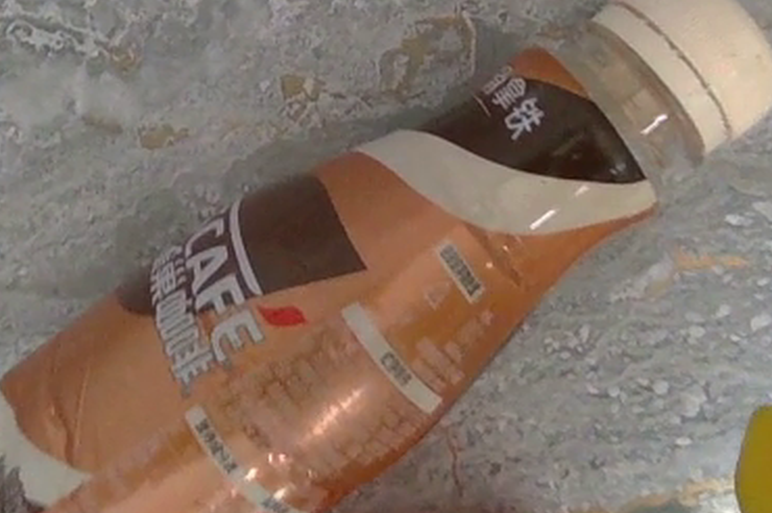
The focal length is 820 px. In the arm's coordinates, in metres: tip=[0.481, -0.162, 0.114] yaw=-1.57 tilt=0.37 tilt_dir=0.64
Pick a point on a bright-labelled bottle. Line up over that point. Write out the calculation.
Bright-labelled bottle: pixel (291, 347)
Spot straight below the gripper: (385, 328)
Gap right in the picture ≈ -0.015 m
Gap up in the picture ≈ -0.004 m
Picture right, in the arm's axes = (cos(yaw), sin(yaw)) = (cos(-1.57), sin(-1.57)) = (0.001, -1.000)
Picture up, in the arm's axes = (-sin(yaw), cos(yaw)) = (1.000, 0.001)
Move = gap right × picture right + gap up × picture up = -0.015 × (0.001, -1.000) + (-0.004) × (1.000, 0.001) = (-0.004, 0.015) m
Target = tip + move = (0.481, -0.162) + (-0.004, 0.015) = (0.477, -0.147) m
Distance to move = √((-0.004)² + 0.015²) = 0.016 m
Lined up to begin with (within 0.02 m)? 0.016 < 0.02, so yes
